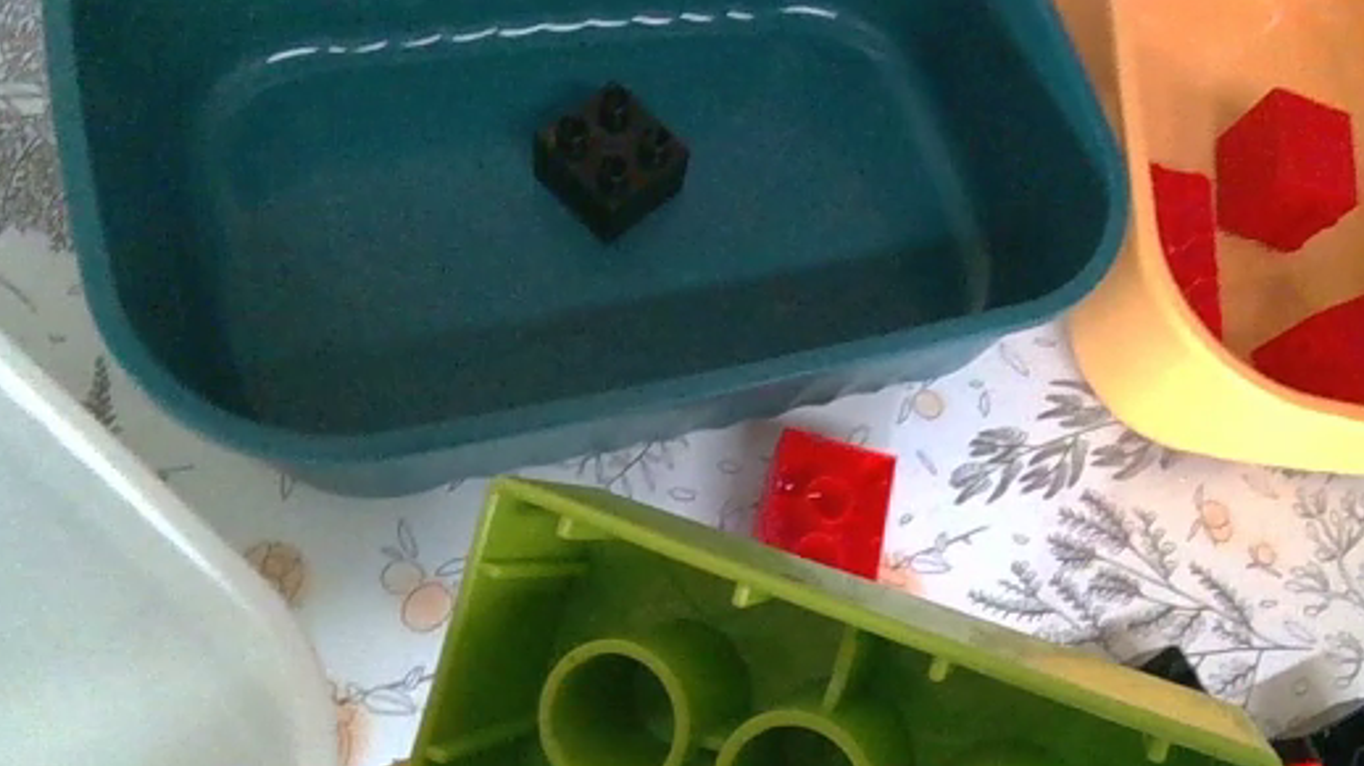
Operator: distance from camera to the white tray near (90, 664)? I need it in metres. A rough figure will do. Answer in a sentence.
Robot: From the lens, the white tray near (90, 664) is about 0.23 metres away.
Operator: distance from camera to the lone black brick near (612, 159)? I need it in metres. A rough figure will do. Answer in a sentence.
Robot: From the lens, the lone black brick near (612, 159) is about 0.28 metres away.
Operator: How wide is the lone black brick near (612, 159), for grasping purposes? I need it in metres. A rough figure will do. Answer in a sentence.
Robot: Measured across, the lone black brick near (612, 159) comes to 0.04 metres.
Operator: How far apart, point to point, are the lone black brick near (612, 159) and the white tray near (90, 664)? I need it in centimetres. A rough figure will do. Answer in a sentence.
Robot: The estimated distance from the white tray near (90, 664) to the lone black brick near (612, 159) is 18 centimetres.
